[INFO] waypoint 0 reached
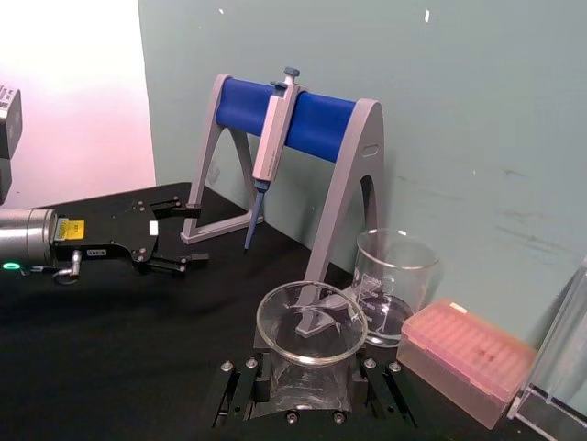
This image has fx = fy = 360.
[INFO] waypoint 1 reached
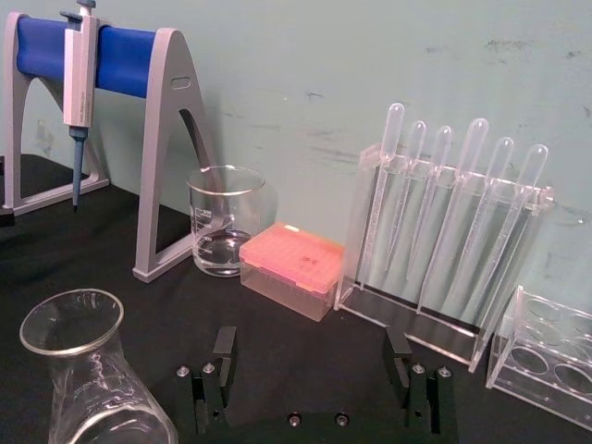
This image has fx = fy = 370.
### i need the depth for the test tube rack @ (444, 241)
38.6cm.

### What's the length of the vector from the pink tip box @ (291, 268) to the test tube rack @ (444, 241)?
16.5cm.

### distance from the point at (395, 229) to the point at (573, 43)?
22.2cm.

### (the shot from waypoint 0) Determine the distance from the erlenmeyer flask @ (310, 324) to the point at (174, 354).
28.1cm.

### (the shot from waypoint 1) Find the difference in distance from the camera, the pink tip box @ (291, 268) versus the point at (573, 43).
11.8cm.

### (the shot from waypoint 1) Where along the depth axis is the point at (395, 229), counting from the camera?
41.2cm.

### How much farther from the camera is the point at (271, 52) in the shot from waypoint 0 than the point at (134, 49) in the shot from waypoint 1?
20.0cm.

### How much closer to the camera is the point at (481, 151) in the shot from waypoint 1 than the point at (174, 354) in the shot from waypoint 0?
5.6cm.

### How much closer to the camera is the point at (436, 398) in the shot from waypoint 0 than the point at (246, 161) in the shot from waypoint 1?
12.1cm.

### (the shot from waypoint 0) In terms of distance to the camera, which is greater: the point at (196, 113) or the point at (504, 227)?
The point at (196, 113).

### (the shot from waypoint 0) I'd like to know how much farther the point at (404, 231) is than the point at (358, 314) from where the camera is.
32.0cm.

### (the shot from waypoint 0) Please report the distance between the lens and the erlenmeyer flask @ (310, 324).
16.8cm.

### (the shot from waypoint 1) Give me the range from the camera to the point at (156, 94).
37.2cm.

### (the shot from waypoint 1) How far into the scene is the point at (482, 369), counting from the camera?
35.4cm.

